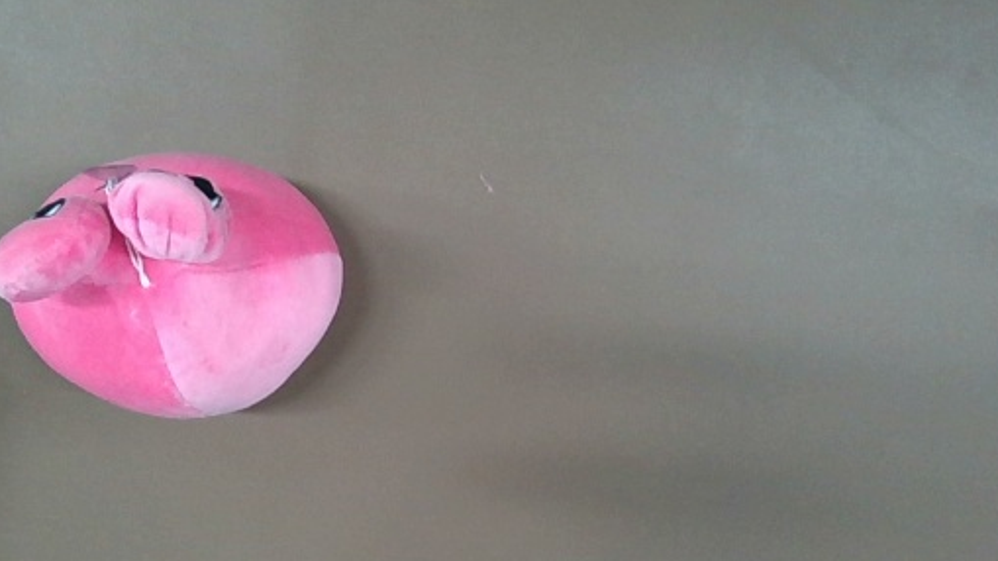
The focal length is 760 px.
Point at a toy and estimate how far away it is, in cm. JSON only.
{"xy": [171, 281], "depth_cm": 37.6}
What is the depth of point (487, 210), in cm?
50.8
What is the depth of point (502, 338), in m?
0.528
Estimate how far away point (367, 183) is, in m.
0.503
